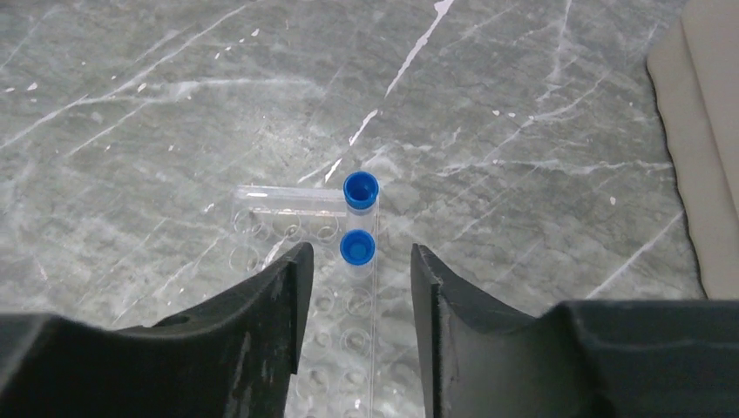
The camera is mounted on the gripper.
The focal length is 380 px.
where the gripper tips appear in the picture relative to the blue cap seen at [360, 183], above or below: below
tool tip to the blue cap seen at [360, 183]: 0.028m
